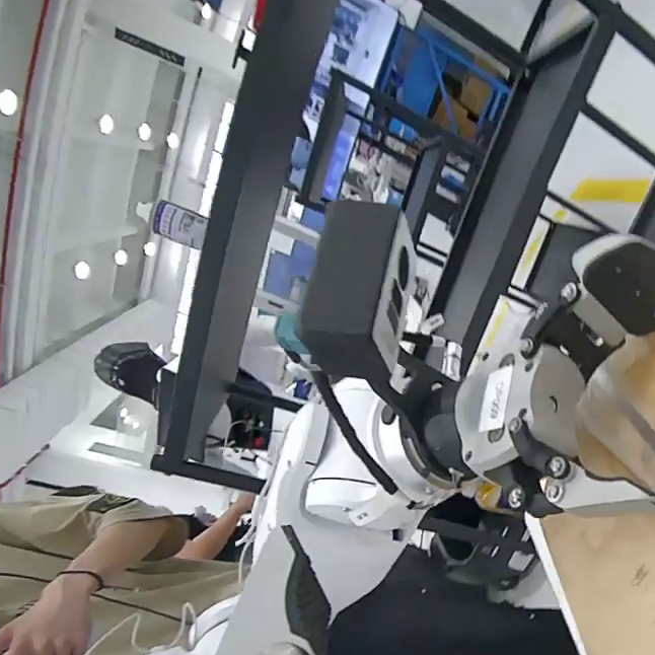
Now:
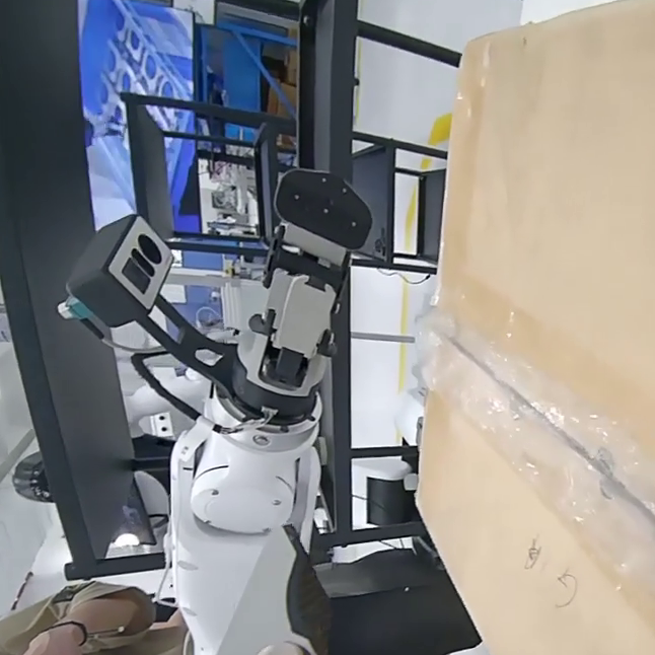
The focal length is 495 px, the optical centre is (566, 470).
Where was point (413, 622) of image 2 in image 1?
[417, 627]
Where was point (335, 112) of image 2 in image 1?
[539, 166]
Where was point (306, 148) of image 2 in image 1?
[487, 180]
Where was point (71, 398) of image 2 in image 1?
[221, 317]
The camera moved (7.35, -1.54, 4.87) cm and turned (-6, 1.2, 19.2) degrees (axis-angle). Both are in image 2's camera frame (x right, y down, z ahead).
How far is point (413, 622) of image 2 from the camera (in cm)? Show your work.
Same point in image 1: (417, 627)
Lens distortion: small
Corrected for the turn = (417, 627) rotated by (6, -1.2, -19.2) degrees = (461, 614)
Parallax in x = 461 - 413 = 48 px
Pixels from centre = 461 - 566 = -105 px
Depth = (focal length * move right - pixels from centre * move ahead) / parallax = (495 * 7.35 - (-105) * 4.87) / 48 = (3638.25 - (-511.35)) / 48 = 4149.6 / 48 = 86.5 cm
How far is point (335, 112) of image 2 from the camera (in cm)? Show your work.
Same point in image 1: (539, 166)
Lens distortion: too large to triangulate
Depth by eye: about 55.9 cm
